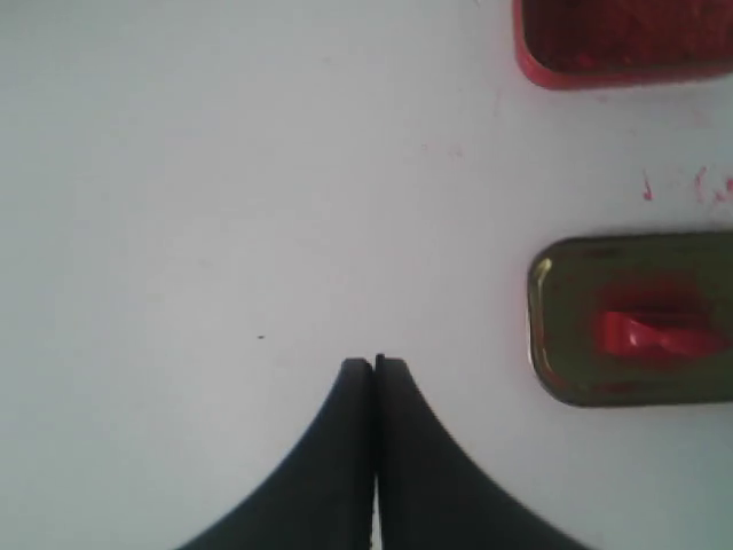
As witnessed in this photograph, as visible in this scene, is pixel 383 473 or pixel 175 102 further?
pixel 175 102

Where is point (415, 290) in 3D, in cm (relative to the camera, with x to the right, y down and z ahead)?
(2.7, 2.2, 29.8)

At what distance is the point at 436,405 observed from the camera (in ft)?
0.947

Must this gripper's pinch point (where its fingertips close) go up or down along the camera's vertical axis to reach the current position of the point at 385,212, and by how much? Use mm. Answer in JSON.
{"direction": "up", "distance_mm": 52}

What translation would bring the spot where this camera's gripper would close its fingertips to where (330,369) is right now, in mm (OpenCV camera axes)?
(-20, 31, 175)

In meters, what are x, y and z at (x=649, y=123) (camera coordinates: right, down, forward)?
(0.151, -0.067, 0.301)

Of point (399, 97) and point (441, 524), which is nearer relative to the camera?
point (441, 524)

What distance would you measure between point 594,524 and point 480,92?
228mm

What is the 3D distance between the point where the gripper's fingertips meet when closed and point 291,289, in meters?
0.187

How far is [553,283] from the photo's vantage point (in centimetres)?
29.2

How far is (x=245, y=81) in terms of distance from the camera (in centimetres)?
32.3

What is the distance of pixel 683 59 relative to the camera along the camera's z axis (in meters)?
0.295

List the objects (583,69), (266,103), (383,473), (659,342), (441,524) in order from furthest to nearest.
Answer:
(266,103) → (583,69) → (659,342) → (383,473) → (441,524)

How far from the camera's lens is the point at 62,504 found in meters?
0.294

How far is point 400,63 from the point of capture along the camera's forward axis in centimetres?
31.8

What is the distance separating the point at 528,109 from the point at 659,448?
0.185 meters

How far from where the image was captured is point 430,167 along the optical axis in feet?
1.008

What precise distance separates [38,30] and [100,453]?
0.245 metres

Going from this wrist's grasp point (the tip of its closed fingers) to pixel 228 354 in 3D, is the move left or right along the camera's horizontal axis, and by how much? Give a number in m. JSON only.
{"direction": "left", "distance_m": 0.074}

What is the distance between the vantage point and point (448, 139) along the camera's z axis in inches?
12.15

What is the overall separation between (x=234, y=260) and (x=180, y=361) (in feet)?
0.197

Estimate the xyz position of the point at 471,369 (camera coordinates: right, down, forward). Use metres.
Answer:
(0.055, 0.062, 0.290)

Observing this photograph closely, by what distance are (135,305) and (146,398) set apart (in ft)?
0.162

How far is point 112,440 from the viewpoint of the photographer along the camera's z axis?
297 mm

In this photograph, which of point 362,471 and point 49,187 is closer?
point 362,471

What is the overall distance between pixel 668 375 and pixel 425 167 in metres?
0.161

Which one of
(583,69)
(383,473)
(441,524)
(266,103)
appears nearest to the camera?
(441,524)
